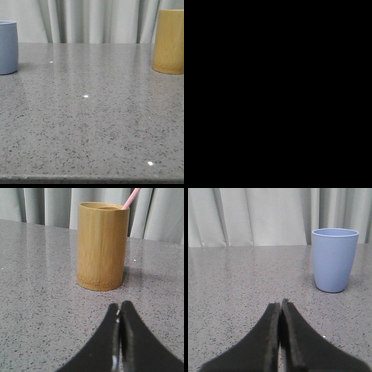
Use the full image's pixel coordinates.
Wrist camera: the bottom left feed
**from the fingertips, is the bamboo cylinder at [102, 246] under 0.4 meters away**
yes

